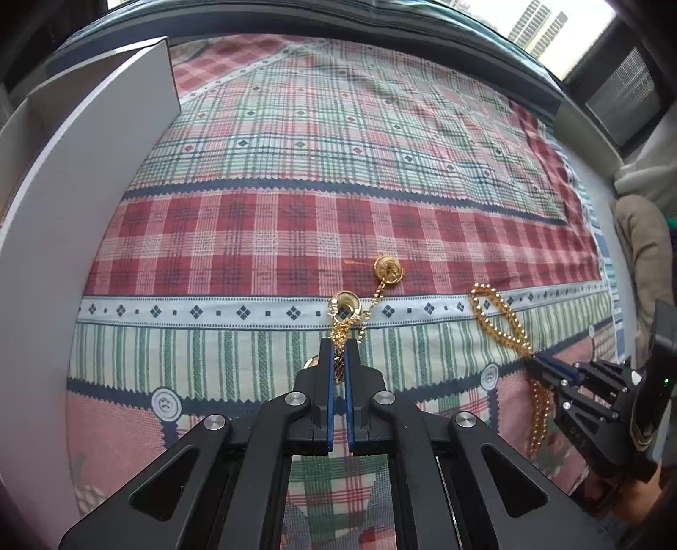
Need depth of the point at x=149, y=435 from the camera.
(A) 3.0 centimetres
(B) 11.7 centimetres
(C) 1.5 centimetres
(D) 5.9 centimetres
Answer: B
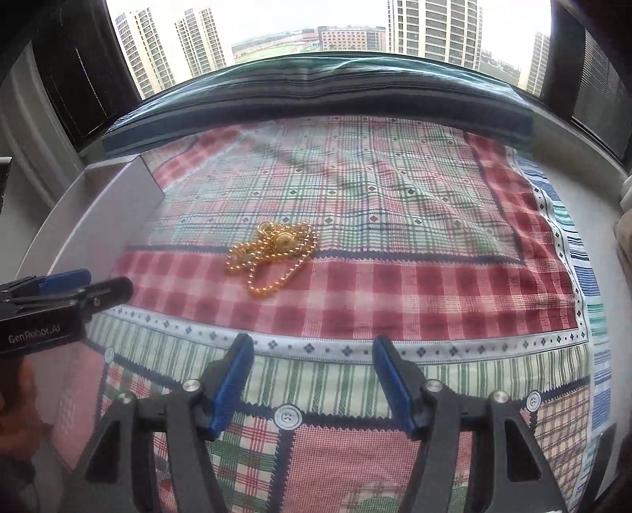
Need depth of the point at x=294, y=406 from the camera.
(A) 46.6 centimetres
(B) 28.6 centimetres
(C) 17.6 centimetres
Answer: C
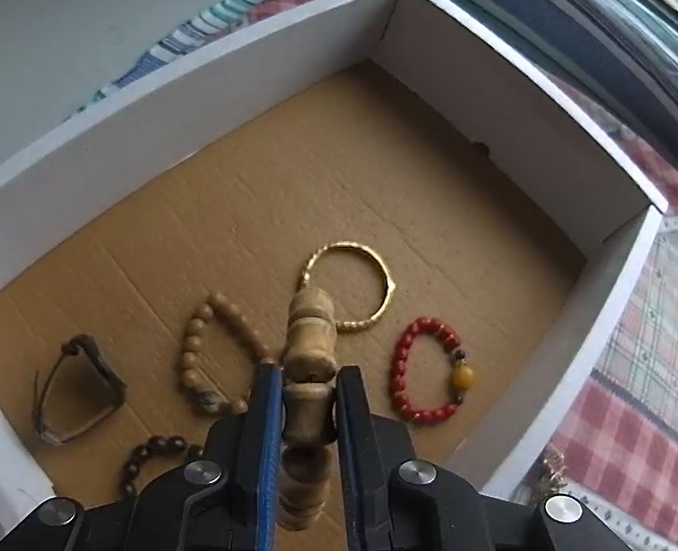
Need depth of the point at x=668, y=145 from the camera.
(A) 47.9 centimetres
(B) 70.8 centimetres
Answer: A
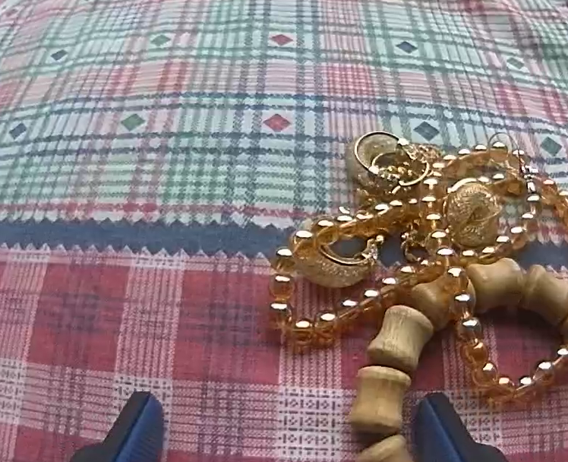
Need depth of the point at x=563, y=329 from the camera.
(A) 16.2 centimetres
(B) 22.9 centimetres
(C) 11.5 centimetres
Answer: C
